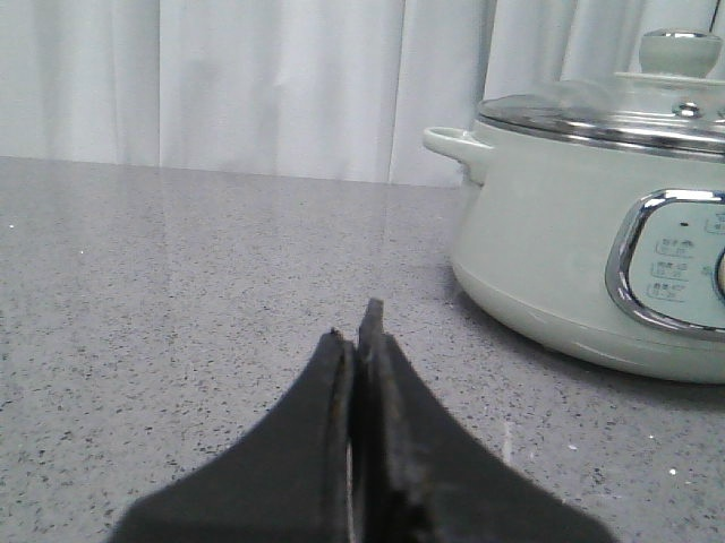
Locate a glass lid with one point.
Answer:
[612,108]

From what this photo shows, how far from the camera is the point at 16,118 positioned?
737mm

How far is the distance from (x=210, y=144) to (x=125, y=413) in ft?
1.807

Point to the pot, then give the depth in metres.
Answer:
(589, 250), 0.295 metres

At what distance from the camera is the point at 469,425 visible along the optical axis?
272mm

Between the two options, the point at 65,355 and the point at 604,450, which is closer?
the point at 604,450

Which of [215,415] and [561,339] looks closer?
[215,415]

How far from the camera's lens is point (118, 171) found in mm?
737

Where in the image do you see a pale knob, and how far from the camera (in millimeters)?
[680, 51], 342 millimeters

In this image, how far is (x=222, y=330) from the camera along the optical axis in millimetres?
346

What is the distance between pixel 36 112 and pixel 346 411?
2.597 ft

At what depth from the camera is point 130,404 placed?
270 mm

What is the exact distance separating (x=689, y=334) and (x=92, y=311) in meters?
0.346

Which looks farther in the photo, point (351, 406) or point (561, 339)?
point (561, 339)

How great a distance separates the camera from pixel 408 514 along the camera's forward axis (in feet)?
0.207

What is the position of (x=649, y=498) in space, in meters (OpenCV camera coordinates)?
(0.120, 0.106, 0.235)

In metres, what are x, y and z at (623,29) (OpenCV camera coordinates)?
(0.342, -0.285, 0.736)

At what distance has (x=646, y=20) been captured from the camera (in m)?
0.723

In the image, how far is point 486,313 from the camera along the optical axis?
0.396 meters

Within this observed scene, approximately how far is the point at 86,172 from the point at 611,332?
660mm
